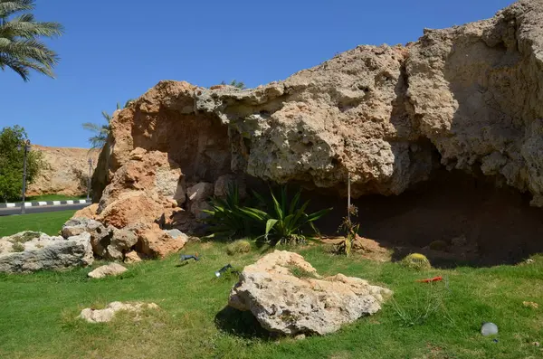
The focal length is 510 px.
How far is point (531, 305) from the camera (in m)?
6.240
